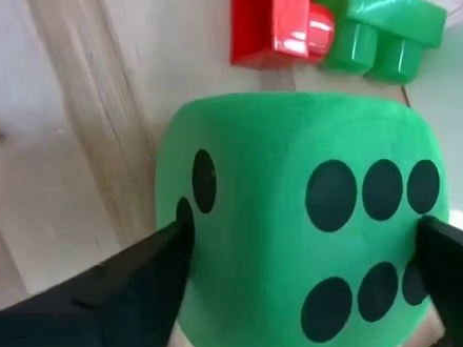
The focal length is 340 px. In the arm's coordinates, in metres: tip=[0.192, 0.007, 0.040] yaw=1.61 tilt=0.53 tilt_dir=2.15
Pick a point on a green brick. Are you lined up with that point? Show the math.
Green brick: at (384, 28)
Spot straight below the gripper: (310, 237)
Error right in the picture ≈ 0.057 m
Error up in the picture ≈ 0.082 m
Picture right, in the arm's axes = (cos(yaw), sin(yaw)) = (cos(1.61), sin(1.61)) = (-0.039, 0.999)
Picture up, in the arm's axes = (-sin(yaw), cos(yaw)) = (-0.999, -0.039)
Move = error right × picture right + error up × picture up = 0.057 × (-0.039, 0.999) + 0.082 × (-0.999, -0.039) = (-0.084, 0.054) m
Target = tip + move = (0.192, 0.007) + (-0.084, 0.054) = (0.108, 0.061) m
Distance to move = √((-0.084)² + 0.054²) = 0.100 m
Lined up (within 0.02 m)? 0.100 ≥ 0.02, so no
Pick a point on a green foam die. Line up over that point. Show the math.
Green foam die: at (300, 191)
Spot straight below the gripper: (310, 237)
Error right in the picture ≈ -0.018 m
Error up in the picture ≈ 0.019 m
Picture right, in the arm's axes = (cos(yaw), sin(yaw)) = (cos(1.61), sin(1.61)) = (-0.039, 0.999)
Picture up, in the arm's axes = (-sin(yaw), cos(yaw)) = (-0.999, -0.039)
Move = error right × picture right + error up × picture up = -0.018 × (-0.039, 0.999) + 0.019 × (-0.999, -0.039) = (-0.018, -0.019) m
Target = tip + move = (0.192, 0.007) + (-0.018, -0.019) = (0.174, -0.012) m
Distance to move = √((-0.018)² + (-0.019)²) = 0.026 m
Lined up to begin with (within 0.02 m)? 0.026 ≥ 0.02, so no
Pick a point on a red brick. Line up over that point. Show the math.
Red brick: at (279, 28)
Spot straight below the gripper: (310, 237)
Error right in the picture ≈ 0.003 m
Error up in the picture ≈ 0.072 m
Picture right, in the arm's axes = (cos(yaw), sin(yaw)) = (cos(1.61), sin(1.61)) = (-0.039, 0.999)
Picture up, in the arm's axes = (-sin(yaw), cos(yaw)) = (-0.999, -0.039)
Move = error right × picture right + error up × picture up = 0.003 × (-0.039, 0.999) + 0.072 × (-0.999, -0.039) = (-0.072, 0.000) m
Target = tip + move = (0.192, 0.007) + (-0.072, 0.000) = (0.120, 0.007) m
Distance to move = √((-0.072)² + 0.000²) = 0.072 m
Lined up to begin with (within 0.02 m)? 0.072 ≥ 0.02, so no
